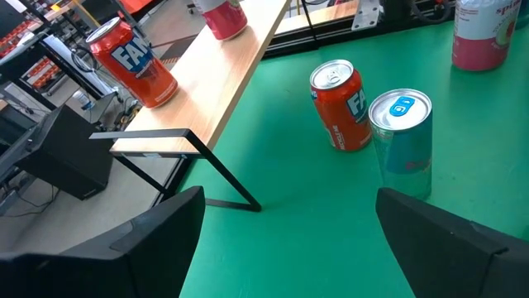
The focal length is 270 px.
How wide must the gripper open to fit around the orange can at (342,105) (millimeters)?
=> 61
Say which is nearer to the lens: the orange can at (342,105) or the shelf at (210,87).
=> orange can
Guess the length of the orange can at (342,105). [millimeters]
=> 129
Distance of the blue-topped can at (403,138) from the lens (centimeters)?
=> 24
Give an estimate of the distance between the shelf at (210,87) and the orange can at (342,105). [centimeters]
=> 19
